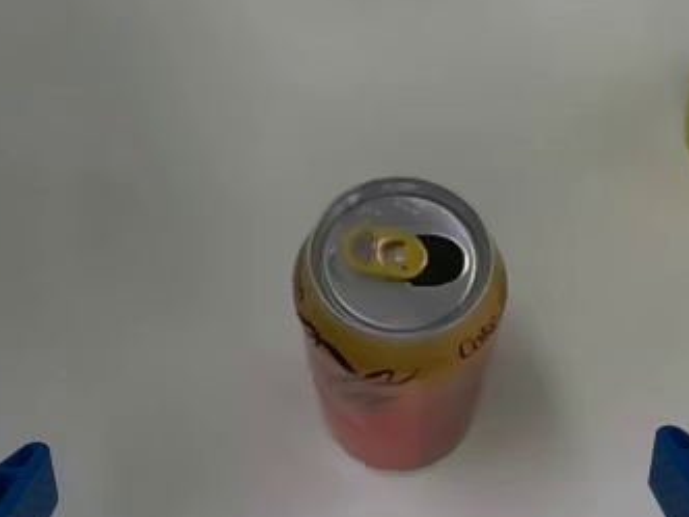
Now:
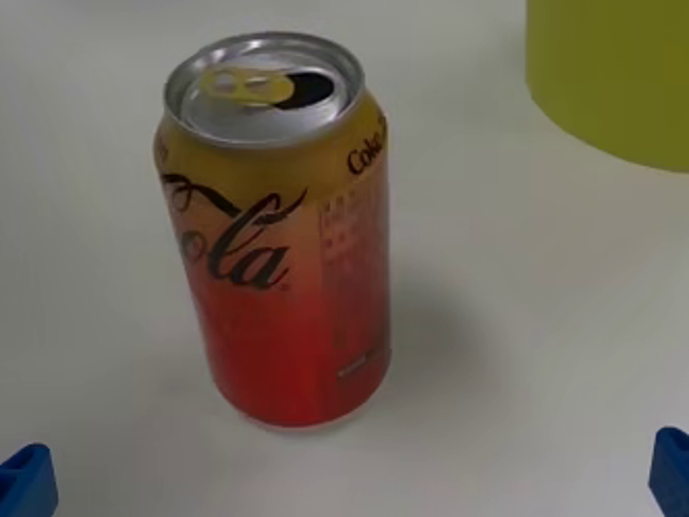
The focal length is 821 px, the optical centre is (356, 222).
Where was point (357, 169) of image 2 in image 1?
[467, 354]
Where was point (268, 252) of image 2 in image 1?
[377, 396]
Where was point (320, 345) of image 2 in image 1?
[412, 435]
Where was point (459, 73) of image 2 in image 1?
[621, 83]
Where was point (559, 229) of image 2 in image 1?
[670, 304]
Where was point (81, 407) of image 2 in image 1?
[208, 398]
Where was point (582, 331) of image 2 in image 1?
[659, 424]
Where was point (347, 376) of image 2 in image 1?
[432, 448]
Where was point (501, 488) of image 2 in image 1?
out of view
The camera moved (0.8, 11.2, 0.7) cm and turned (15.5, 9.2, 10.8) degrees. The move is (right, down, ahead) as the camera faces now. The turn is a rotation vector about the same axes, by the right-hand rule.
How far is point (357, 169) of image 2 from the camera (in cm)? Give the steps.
In image 1: (467, 354)
Lens distortion: small
Corrected for the turn = (467, 354) rotated by (-15.5, -9.2, -10.8) degrees = (384, 581)
Disparity in y = 581 - 169 = 412 px
Pixels from centre = 581 - 222 = 359 px
Depth = (focal length * move down - pixels from centre * move ahead) / disparity = (821 * 11.2 - 359 * 0.7) / 412 = (9195.2 - 251.3) / 412 = 8943.9 / 412 = 21.7 cm
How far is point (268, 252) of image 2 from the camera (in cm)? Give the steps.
In image 1: (377, 396)
Lens distortion: small
Corrected for the turn = (377, 396) rotated by (-15.5, -9.2, -10.8) degrees = (298, 655)
Disparity in y = 655 - 252 = 403 px
Pixels from centre = 655 - 222 = 433 px
Depth = (focal length * move down - pixels from centre * move ahead) / disparity = (821 * 11.2 - 433 * 0.7) / 403 = (9195.2 - 303.1) / 403 = 8892.1 / 403 = 22.1 cm
